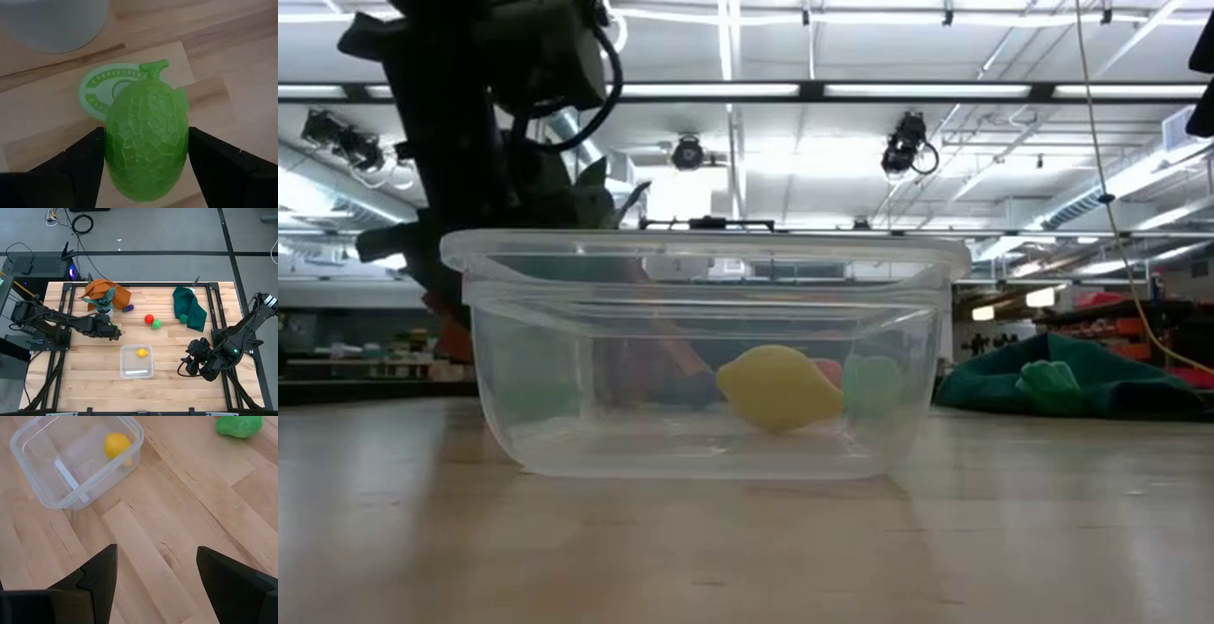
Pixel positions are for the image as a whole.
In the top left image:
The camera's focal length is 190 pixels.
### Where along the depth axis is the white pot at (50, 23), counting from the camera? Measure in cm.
11.2 cm

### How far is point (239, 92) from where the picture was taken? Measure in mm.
179 mm

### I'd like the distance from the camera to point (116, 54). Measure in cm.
16.7 cm

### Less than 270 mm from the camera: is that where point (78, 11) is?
yes

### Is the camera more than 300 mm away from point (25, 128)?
no

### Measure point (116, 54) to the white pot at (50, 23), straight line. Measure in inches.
2.6 in

